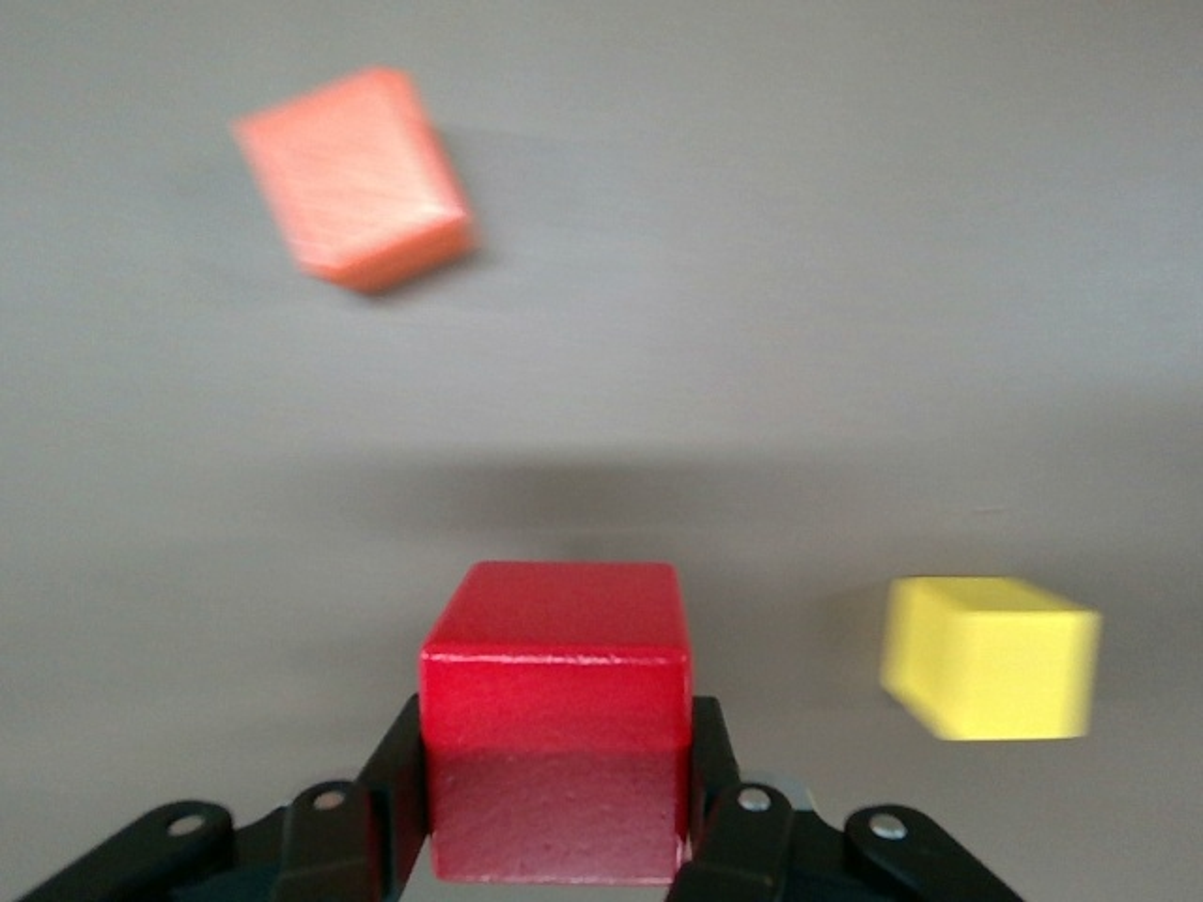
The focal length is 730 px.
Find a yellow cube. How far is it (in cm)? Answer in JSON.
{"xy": [989, 656], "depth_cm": 26.4}
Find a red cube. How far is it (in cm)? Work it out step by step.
Location: (555, 724)
Edge pixels: (421, 724), (690, 724)
Size in the image = 690 - 421 = 269 px
True size ≈ 5.0 cm
Distance = focal length * true size / size in the image = 730 * 5.0 / 269 = 13.6 cm
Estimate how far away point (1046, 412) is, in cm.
30.5
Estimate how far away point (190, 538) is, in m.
0.276
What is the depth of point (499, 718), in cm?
13.5
